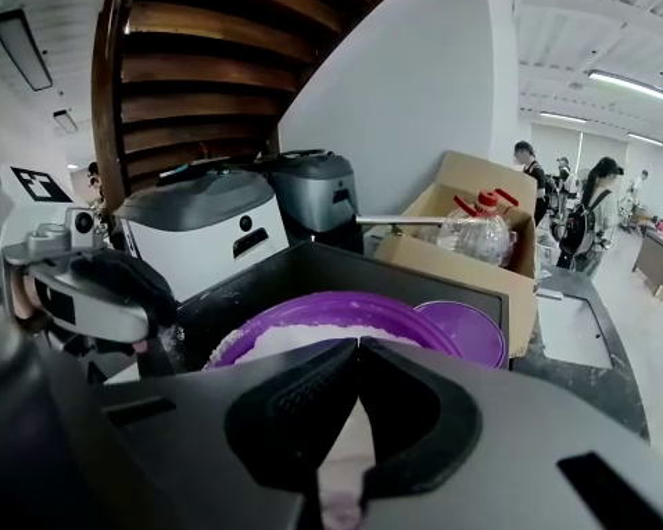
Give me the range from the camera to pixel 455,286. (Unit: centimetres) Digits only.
41.1
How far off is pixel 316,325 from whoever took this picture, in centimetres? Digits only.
18.5
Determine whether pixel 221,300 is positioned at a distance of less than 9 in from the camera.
no
